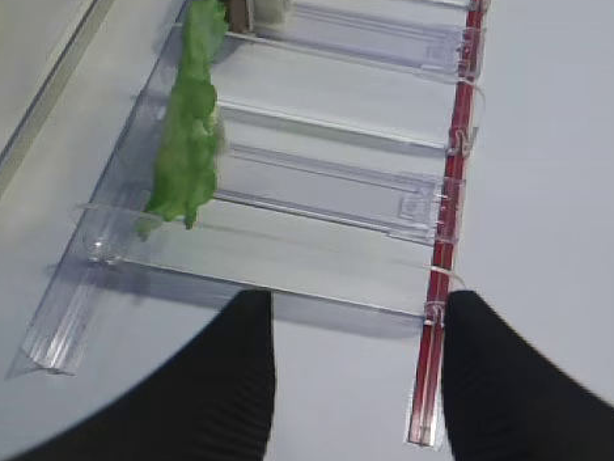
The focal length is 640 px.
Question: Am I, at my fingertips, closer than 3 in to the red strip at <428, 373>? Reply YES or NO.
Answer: NO

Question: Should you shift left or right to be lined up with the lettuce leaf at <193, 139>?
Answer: left

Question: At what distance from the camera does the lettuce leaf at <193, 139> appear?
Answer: 10.1 in

